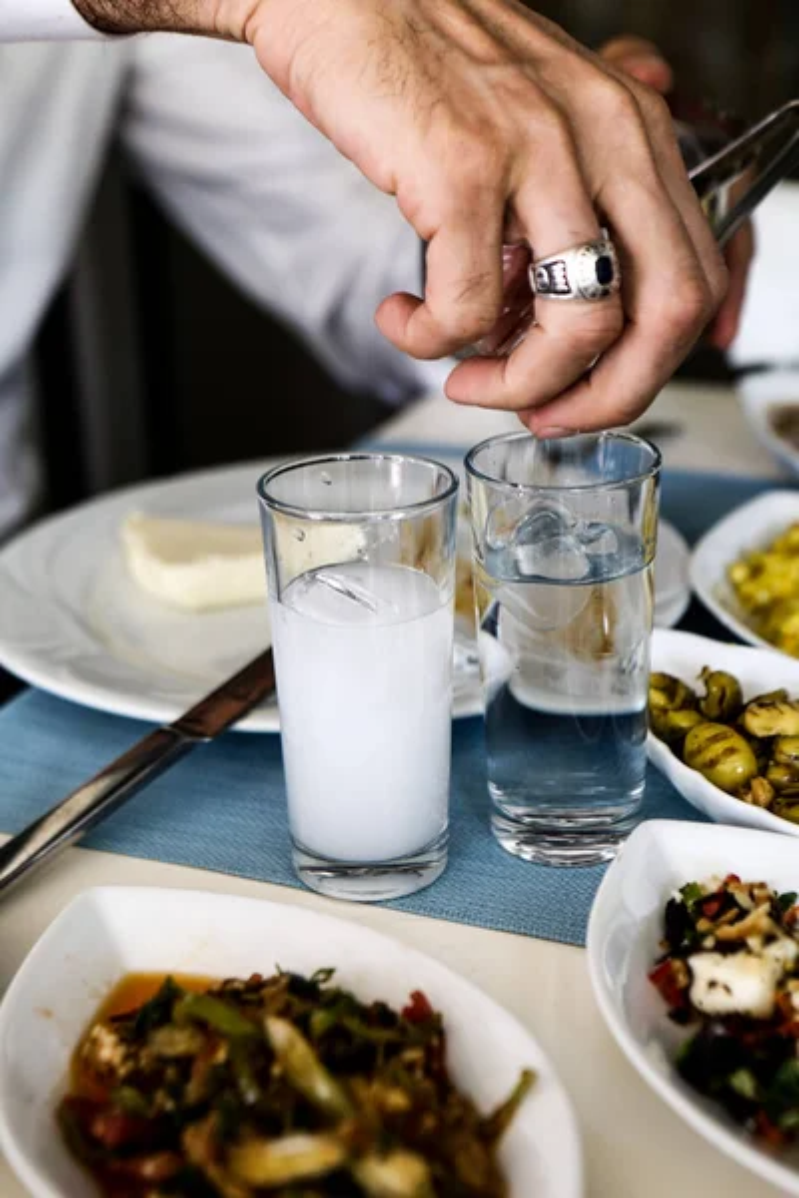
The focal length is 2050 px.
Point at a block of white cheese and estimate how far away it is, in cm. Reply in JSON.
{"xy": [224, 558], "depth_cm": 85.0}
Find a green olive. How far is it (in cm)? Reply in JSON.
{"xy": [720, 755], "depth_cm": 65.1}
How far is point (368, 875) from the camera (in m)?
0.633
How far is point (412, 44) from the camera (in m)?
0.594
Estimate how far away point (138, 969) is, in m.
0.577
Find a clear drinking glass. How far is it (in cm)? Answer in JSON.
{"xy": [362, 665], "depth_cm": 60.3}
